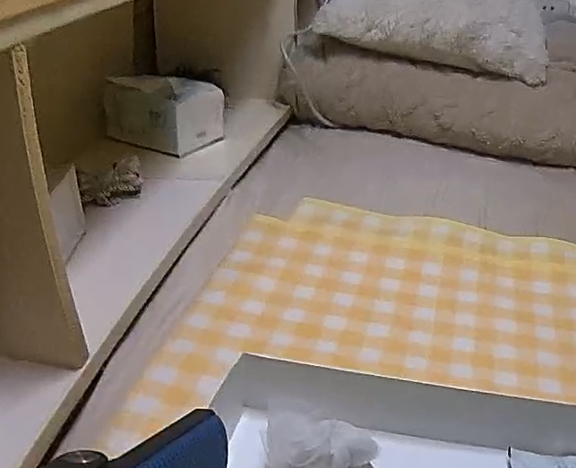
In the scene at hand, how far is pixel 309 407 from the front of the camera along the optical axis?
0.48m

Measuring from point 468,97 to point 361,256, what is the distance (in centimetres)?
40.9

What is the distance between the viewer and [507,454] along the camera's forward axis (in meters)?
0.45

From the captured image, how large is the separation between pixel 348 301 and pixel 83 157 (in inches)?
18.08

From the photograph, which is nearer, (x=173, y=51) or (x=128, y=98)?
(x=128, y=98)

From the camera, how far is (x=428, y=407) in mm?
458

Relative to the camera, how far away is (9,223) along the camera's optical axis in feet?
1.48

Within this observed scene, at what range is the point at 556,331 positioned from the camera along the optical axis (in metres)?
0.59

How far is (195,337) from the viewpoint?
22.62 inches

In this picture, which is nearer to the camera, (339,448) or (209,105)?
(339,448)

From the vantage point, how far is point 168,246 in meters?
0.67

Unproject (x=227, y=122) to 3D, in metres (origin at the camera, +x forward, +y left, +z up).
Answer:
(0.995, 0.095, 0.166)

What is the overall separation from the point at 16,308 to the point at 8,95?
168mm

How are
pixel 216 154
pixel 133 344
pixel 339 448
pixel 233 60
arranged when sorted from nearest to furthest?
pixel 339 448
pixel 133 344
pixel 216 154
pixel 233 60

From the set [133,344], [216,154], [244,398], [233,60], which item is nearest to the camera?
[244,398]

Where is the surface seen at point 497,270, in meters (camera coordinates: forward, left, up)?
(0.684, -0.222, -0.039)

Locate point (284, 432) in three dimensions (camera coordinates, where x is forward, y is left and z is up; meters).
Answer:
(0.420, 0.005, -0.128)

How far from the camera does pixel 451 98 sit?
0.98 metres

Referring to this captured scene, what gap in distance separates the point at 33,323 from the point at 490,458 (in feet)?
1.18

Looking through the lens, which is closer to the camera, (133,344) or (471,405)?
(471,405)

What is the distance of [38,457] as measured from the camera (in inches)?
17.28

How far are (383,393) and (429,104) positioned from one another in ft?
2.04

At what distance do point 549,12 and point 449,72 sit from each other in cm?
31.7
